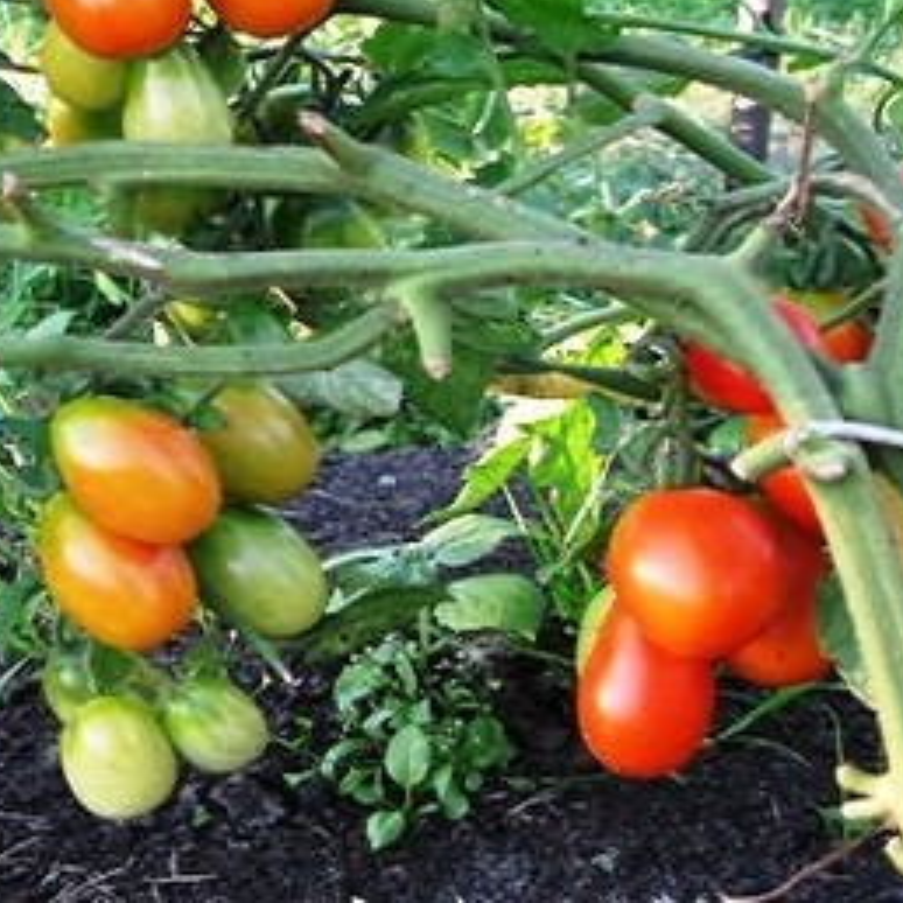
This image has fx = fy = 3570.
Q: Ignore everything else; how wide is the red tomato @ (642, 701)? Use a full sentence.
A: To grasp the red tomato @ (642, 701), the gripper must open about 5 cm.
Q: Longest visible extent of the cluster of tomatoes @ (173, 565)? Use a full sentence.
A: The real-world length of the cluster of tomatoes @ (173, 565) comes to approximately 16 cm.
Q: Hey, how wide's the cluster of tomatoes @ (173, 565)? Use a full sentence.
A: In reality, the cluster of tomatoes @ (173, 565) is 11 cm wide.
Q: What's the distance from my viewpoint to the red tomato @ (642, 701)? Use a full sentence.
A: Along the camera's viewing axis, the red tomato @ (642, 701) is 125 cm out.
